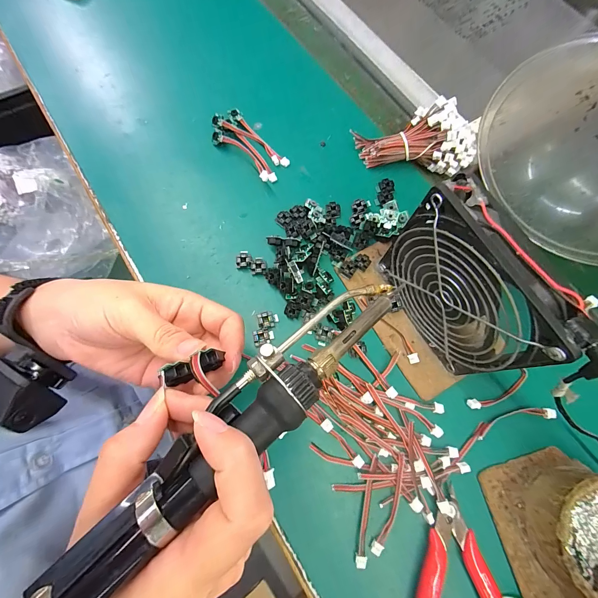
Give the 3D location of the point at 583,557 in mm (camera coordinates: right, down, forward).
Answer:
(207, 188, 219)

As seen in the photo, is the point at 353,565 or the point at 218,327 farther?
the point at 353,565

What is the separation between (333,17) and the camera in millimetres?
389

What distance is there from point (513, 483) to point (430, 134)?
0.317 metres

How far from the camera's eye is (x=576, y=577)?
0.191 meters

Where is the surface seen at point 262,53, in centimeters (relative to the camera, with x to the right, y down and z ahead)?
(-4.7, -32.1, 39.4)

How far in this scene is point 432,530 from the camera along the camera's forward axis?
225 mm

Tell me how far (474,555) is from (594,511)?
0.322 feet

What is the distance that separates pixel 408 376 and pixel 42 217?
0.714 metres

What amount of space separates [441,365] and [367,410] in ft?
0.266

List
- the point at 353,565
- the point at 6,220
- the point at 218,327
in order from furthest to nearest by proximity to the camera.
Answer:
the point at 6,220 > the point at 353,565 > the point at 218,327

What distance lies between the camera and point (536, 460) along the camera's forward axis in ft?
0.805

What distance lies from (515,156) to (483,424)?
250 mm

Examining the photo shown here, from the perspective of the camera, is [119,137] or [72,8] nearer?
[119,137]

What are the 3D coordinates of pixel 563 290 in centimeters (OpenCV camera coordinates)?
(14.0, -0.4, 15.9)

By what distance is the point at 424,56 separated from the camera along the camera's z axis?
409mm

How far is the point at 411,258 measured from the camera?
23.0cm

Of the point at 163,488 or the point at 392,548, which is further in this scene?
the point at 392,548

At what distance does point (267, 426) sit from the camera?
12.1 centimetres

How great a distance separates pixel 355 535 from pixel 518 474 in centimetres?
14.0

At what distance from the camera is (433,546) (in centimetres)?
21.8

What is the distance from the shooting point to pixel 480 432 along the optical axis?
9.89 inches

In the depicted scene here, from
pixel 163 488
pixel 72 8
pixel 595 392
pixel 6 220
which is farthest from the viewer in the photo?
pixel 6 220
